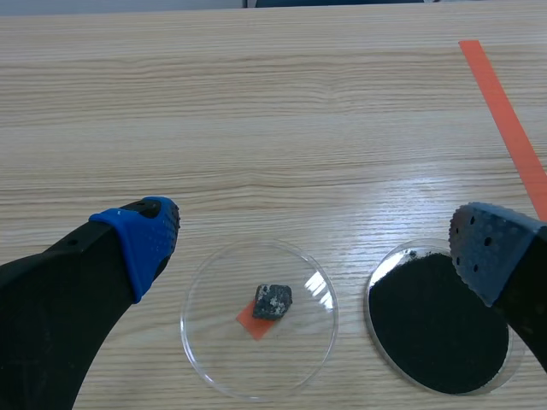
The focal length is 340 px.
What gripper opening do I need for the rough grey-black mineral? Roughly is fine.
2 cm
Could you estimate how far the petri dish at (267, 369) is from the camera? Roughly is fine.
18 cm
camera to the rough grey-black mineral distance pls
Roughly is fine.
19 cm
